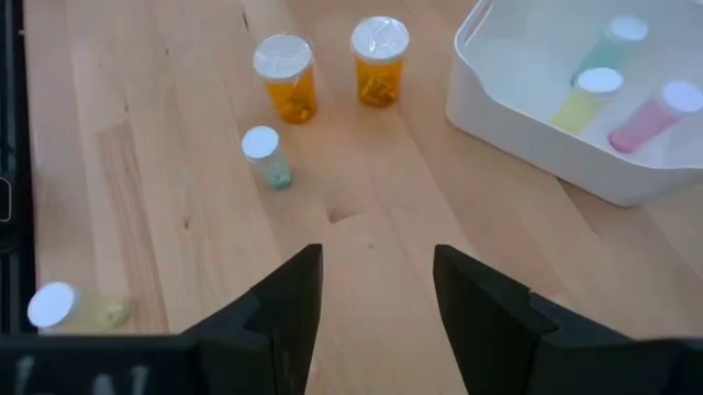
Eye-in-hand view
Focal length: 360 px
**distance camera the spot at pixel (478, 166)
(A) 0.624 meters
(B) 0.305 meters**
(B) 0.305 meters

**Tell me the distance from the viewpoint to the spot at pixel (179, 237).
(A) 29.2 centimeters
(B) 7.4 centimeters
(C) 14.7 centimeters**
(A) 29.2 centimeters

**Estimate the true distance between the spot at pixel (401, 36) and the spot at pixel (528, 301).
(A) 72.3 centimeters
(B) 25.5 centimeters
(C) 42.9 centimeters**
(B) 25.5 centimeters

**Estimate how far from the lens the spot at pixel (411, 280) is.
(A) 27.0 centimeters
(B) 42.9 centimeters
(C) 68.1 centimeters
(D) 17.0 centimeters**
(A) 27.0 centimeters

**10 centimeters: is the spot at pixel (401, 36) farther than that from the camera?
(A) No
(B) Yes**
(B) Yes

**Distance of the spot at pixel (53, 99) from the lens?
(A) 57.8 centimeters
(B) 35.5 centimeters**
(B) 35.5 centimeters

